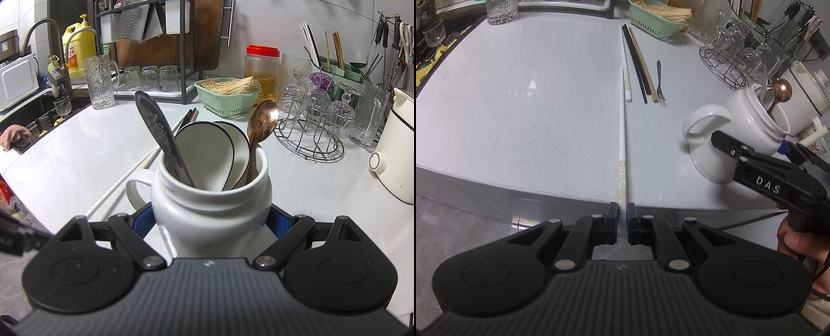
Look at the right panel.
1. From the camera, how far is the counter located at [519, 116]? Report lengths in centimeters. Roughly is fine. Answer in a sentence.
The depth is 21 cm.
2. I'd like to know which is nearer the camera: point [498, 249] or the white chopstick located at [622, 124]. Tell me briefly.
Closer: point [498, 249]
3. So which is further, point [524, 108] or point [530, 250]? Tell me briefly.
point [524, 108]
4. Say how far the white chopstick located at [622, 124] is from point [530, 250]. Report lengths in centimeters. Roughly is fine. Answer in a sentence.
I'd say 20 cm.
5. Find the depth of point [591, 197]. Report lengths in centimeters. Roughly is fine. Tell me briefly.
20 cm or so.
